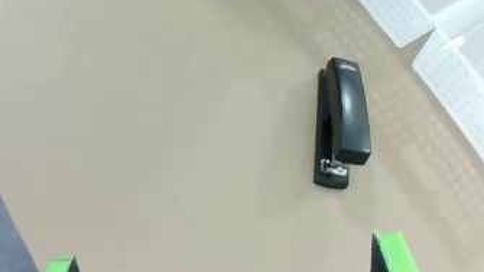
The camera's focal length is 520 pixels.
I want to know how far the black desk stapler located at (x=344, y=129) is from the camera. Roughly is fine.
The black desk stapler located at (x=344, y=129) lies at roughly 0.42 metres from the camera.

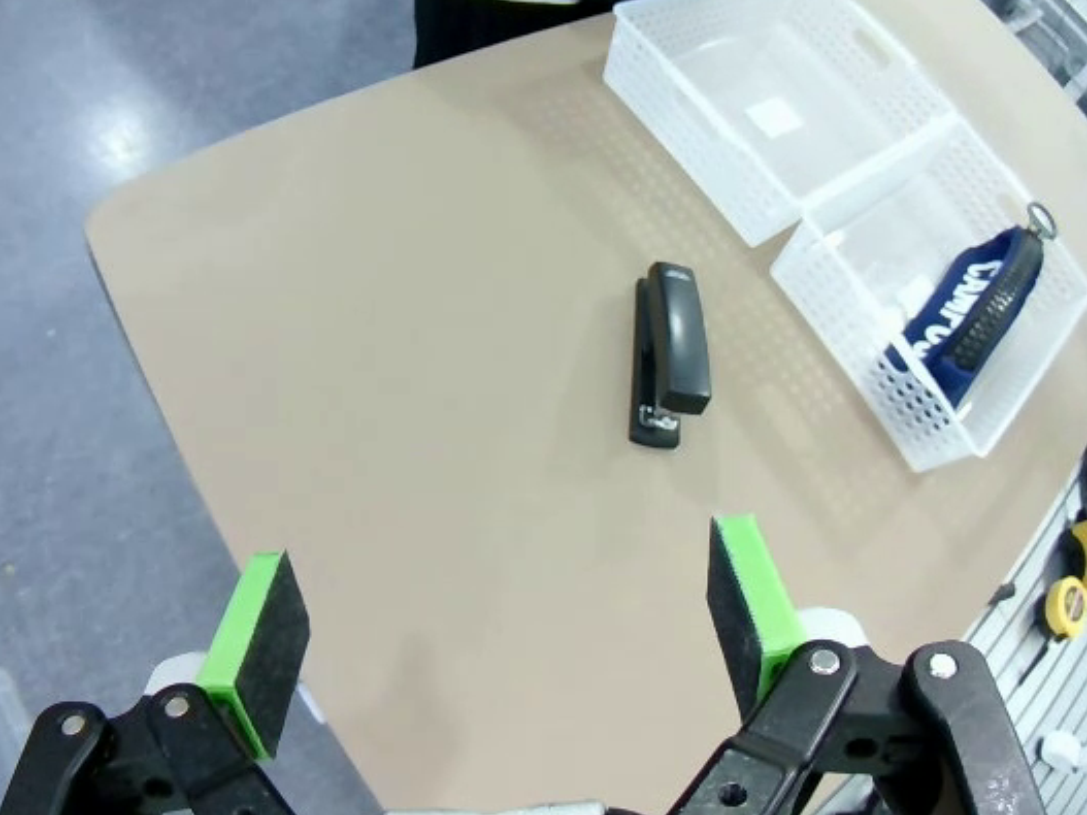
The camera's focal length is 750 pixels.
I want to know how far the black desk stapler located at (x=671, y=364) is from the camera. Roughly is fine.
The black desk stapler located at (x=671, y=364) lies at roughly 0.42 metres from the camera.

